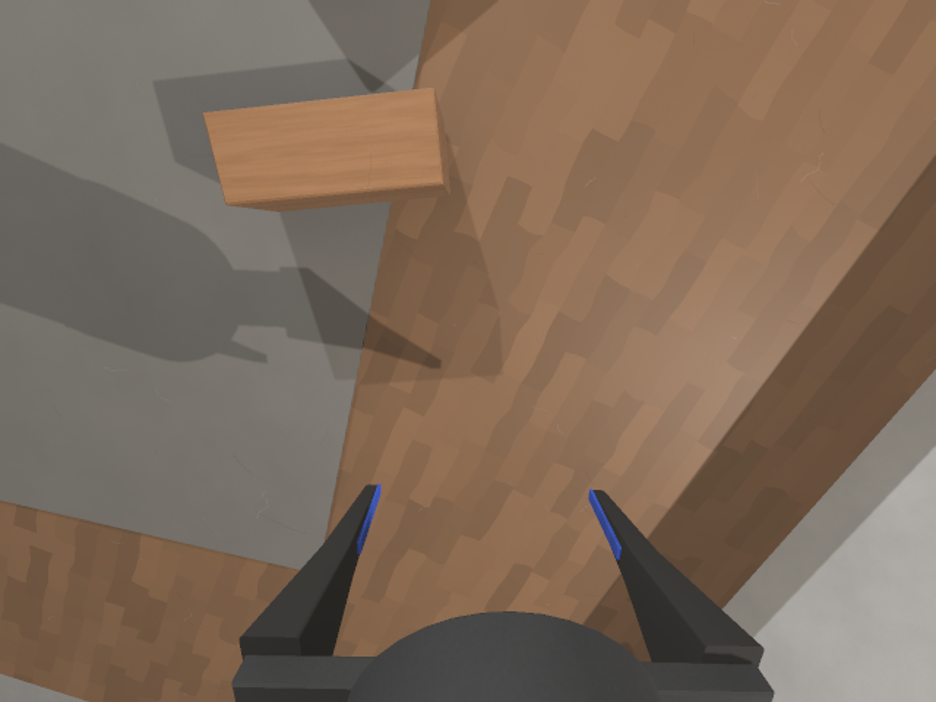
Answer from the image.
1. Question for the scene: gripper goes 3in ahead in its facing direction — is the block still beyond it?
No
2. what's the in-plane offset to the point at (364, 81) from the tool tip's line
Left: 2.1in / up: 6.5in
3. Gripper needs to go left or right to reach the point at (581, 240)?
Right
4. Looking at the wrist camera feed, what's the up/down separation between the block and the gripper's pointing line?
Up: 5.0in
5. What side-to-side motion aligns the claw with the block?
Left: 2.3in
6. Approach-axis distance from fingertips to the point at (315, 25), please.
Approx. 2.8in
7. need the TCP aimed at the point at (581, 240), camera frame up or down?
Up
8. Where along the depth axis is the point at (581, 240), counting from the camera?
Approx. 7.5in
